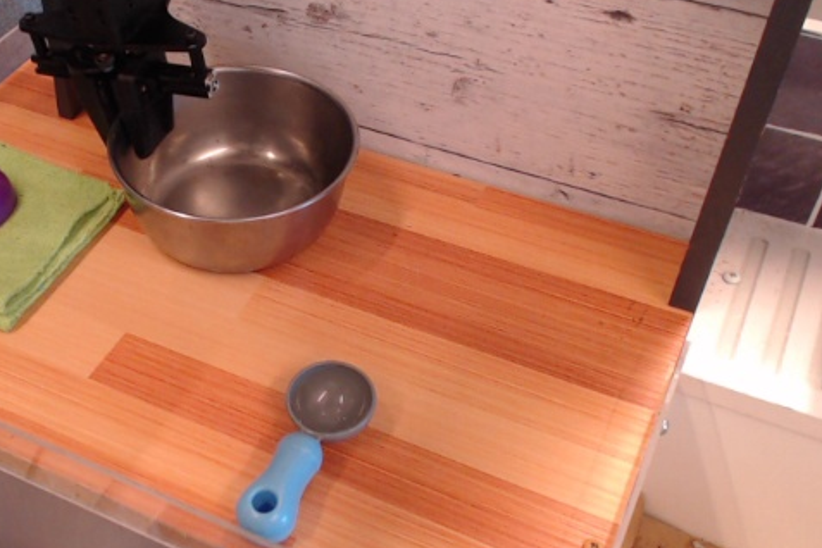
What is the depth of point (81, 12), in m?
0.466
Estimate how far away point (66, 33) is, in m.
0.484
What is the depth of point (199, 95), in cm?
47.7
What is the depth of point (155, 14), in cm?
48.2
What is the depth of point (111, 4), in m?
0.458
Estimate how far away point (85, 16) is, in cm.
46.6
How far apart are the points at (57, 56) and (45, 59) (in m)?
0.007
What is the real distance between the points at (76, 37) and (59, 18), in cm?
2.4
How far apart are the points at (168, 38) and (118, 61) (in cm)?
3.9
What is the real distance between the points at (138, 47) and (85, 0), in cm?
3.0
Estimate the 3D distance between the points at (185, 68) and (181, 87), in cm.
0.9
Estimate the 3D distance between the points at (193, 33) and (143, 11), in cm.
3.2
